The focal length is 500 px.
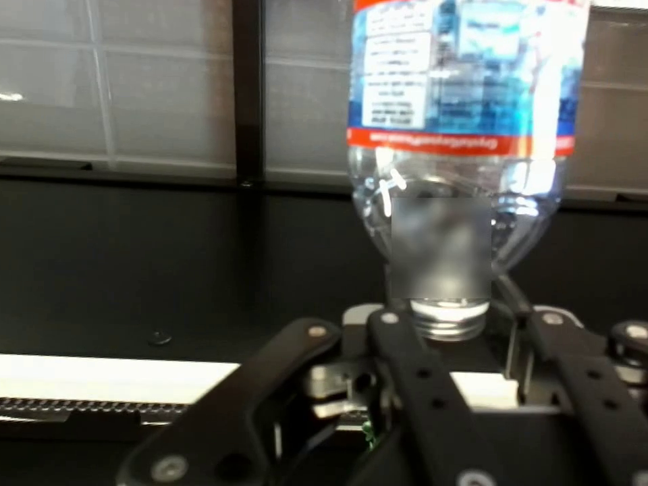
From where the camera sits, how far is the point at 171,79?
0.47m

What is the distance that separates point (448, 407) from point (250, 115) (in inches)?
16.03

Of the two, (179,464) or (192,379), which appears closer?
(179,464)

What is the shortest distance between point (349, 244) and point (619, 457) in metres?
0.29

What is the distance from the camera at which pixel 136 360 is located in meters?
0.22

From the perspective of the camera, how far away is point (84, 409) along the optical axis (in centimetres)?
22.8

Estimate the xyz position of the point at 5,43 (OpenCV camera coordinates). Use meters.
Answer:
(-0.284, -0.179, 0.460)

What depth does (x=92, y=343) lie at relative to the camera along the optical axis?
0.756 ft

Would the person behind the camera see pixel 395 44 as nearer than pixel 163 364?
Yes

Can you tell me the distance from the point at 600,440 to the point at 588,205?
44.9cm

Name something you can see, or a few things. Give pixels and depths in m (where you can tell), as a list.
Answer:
- dark panel [82,270]: 0.299 m
- clear bottle [465,141]
- dark post [249,88]: 0.446 m

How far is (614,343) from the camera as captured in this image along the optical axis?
0.389 feet

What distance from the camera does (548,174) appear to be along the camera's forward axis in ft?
0.43

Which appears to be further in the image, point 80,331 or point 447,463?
point 80,331

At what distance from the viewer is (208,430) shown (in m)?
0.09

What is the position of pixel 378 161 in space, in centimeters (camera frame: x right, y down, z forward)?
(1.5, -2.3, 13.9)

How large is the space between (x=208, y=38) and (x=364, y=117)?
0.37m

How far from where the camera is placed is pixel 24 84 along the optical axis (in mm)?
475
